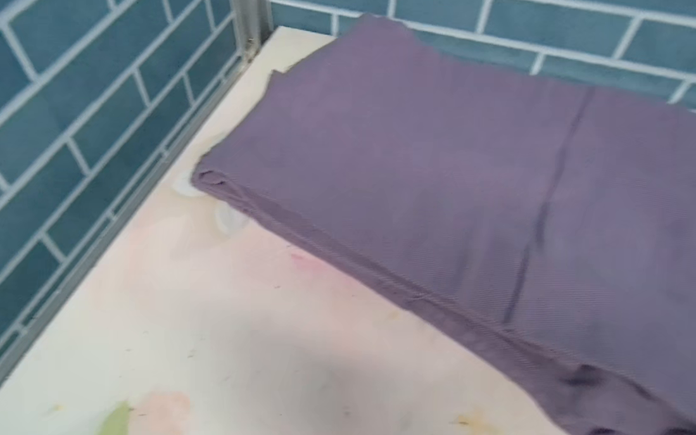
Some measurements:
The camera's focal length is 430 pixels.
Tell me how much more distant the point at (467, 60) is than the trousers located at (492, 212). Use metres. 0.131m
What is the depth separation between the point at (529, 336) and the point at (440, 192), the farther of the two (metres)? 0.075m
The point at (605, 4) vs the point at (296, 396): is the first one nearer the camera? no
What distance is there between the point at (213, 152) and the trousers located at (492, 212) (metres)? 0.220m
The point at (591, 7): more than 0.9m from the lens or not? no
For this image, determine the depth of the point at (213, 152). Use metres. 0.338m
